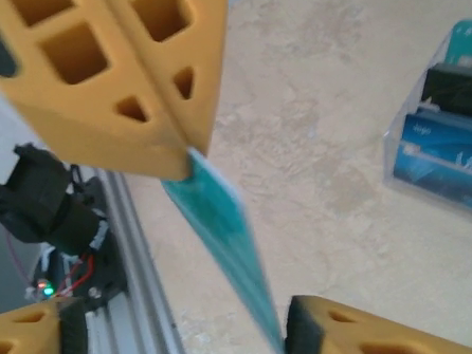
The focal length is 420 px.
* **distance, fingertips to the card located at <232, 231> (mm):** 25
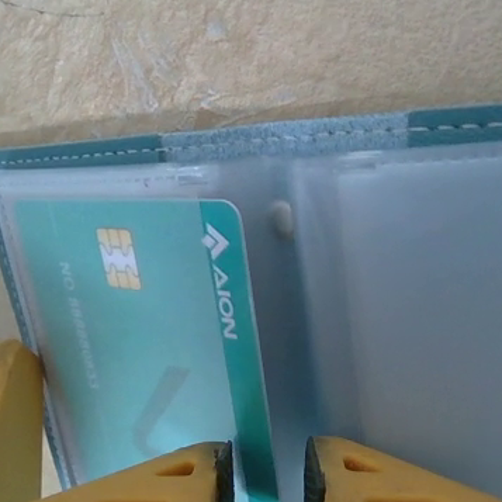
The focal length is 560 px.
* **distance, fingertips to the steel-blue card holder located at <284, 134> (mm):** 54
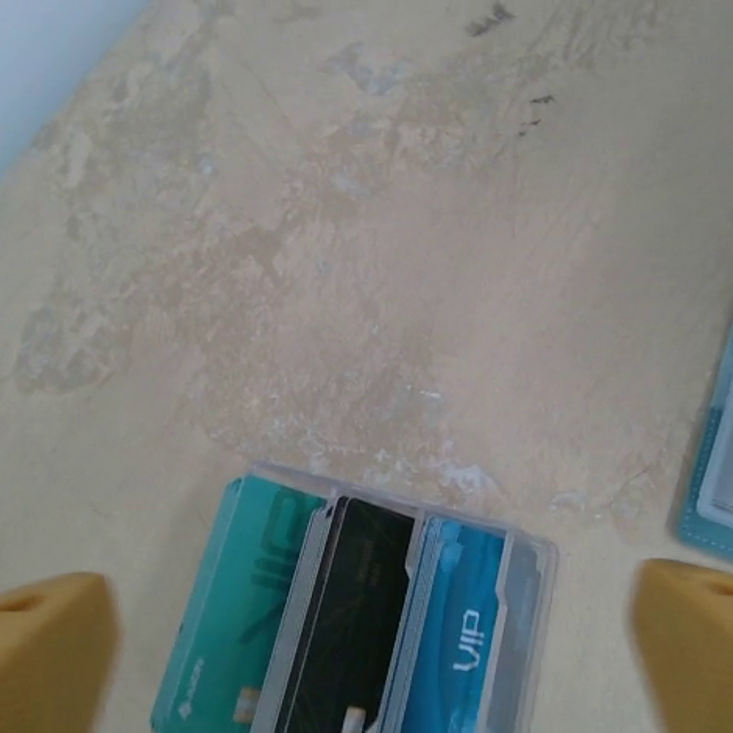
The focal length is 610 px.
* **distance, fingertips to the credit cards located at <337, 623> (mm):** 130
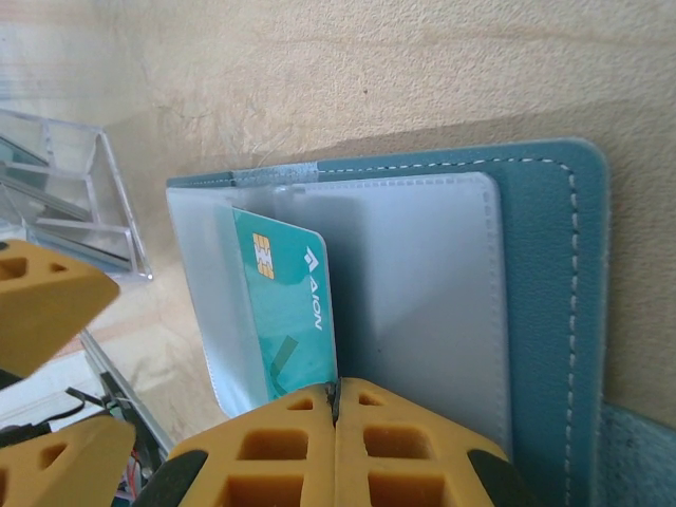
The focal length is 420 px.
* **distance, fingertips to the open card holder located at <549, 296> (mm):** 52
